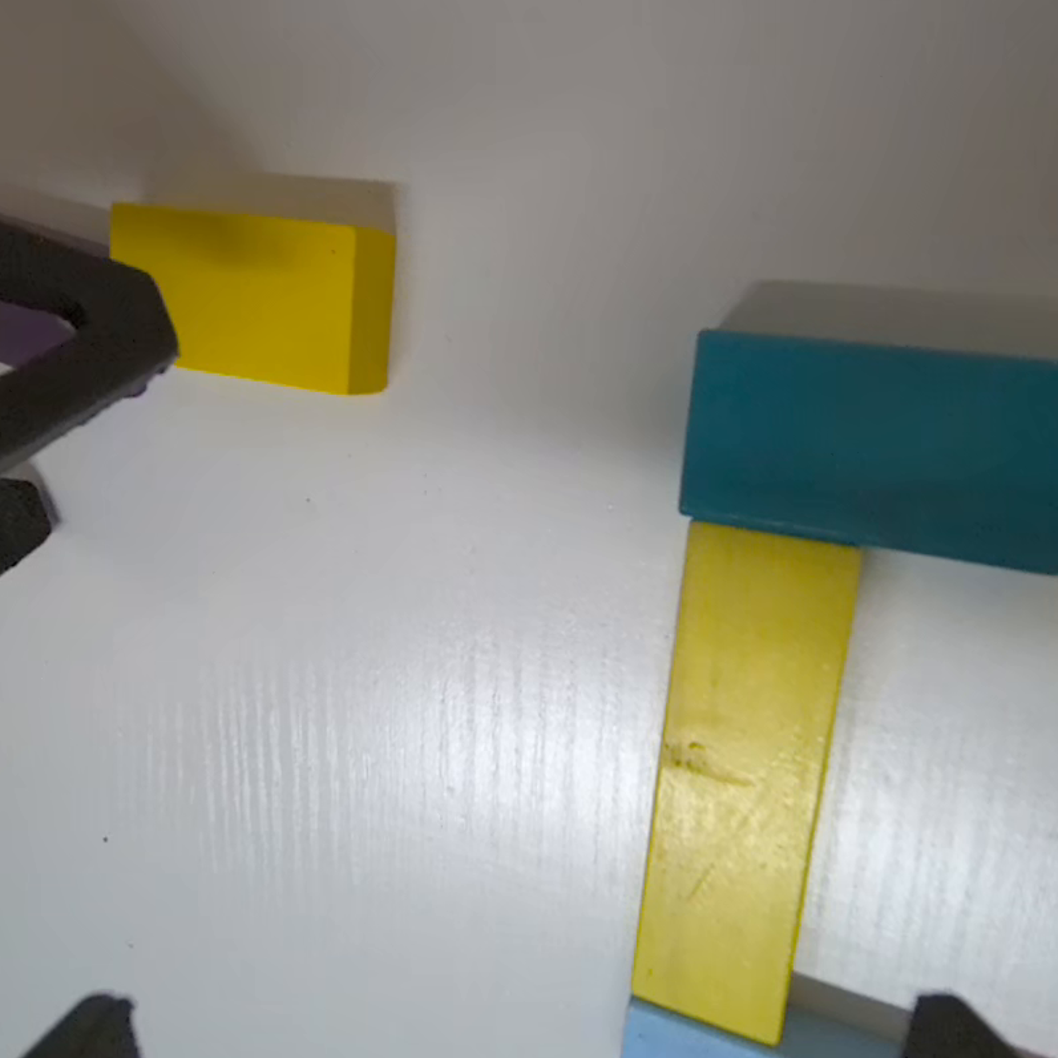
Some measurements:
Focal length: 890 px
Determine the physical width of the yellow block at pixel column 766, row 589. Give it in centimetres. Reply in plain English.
The width of the yellow block at pixel column 766, row 589 is 2.8 cm.
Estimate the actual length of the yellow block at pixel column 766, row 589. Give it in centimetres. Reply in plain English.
The actual length of the yellow block at pixel column 766, row 589 is close to 8.8 cm.
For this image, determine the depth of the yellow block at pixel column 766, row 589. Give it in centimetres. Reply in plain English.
The yellow block at pixel column 766, row 589 has a depth from the camera of 15.4 cm.
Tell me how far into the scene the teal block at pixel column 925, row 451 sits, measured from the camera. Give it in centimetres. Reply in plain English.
Seen from the camera, the teal block at pixel column 925, row 451 lies at a depth of 13.9 cm.
